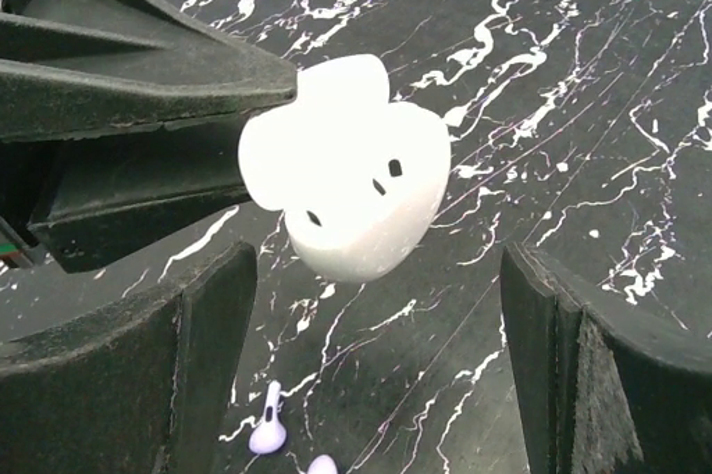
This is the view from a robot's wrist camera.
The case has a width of 4.8 cm.
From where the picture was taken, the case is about 12.4 cm away.
